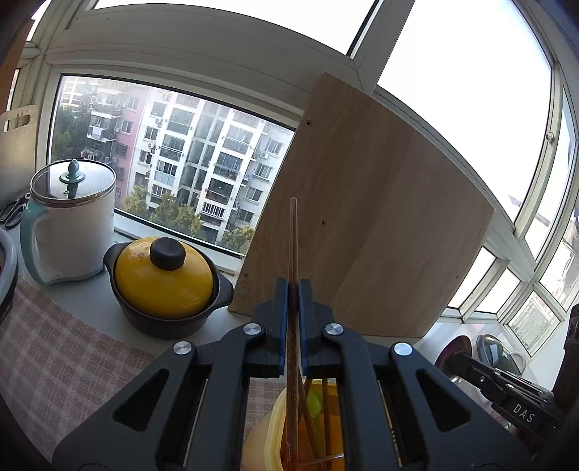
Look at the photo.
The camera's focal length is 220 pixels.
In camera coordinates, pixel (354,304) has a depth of 403 millimeters.
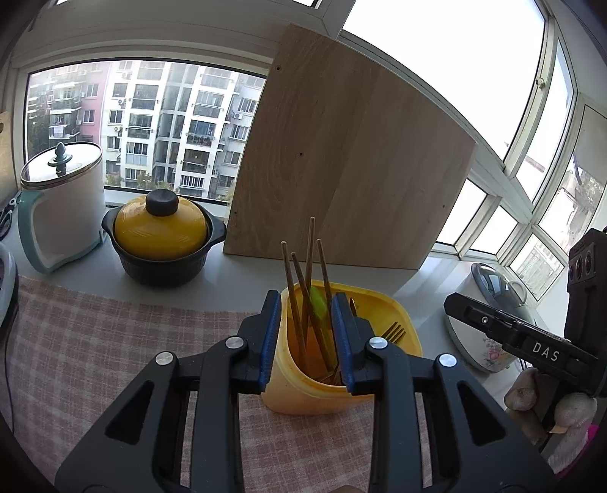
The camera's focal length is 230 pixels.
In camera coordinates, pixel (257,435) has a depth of 189 millimeters.
